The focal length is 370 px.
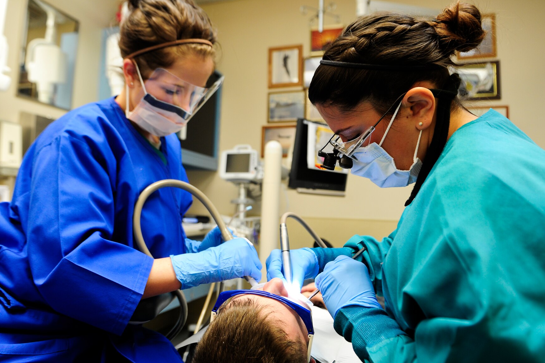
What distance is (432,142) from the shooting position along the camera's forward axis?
34.3 inches

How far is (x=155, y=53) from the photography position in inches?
47.1

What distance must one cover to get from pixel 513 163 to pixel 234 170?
2268mm

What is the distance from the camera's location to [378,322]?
760mm

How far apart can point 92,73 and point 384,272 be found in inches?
102

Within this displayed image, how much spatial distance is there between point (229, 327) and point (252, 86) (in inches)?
115

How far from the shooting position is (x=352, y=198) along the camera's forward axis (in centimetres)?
313

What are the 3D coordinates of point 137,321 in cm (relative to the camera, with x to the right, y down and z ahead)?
(-38, 39, 103)

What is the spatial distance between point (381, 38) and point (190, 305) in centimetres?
305

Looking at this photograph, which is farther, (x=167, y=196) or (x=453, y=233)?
(x=167, y=196)

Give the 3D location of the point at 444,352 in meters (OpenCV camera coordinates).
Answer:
(0.25, 0.25, 0.54)

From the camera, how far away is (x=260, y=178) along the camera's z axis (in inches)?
111

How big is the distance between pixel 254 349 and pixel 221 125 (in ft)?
9.68

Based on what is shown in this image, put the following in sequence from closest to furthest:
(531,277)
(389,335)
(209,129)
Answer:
1. (531,277)
2. (389,335)
3. (209,129)

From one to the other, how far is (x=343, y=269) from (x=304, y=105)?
2416 mm

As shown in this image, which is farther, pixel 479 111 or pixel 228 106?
pixel 228 106

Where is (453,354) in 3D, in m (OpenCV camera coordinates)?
(0.26, 0.25, 0.53)

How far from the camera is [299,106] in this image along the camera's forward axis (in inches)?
130

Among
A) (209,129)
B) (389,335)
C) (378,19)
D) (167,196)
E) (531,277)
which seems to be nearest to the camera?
(531,277)

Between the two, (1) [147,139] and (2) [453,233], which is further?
(1) [147,139]

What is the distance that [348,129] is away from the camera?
3.10 ft

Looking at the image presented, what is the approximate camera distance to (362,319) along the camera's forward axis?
79 cm

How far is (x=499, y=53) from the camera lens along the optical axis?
2934 millimetres
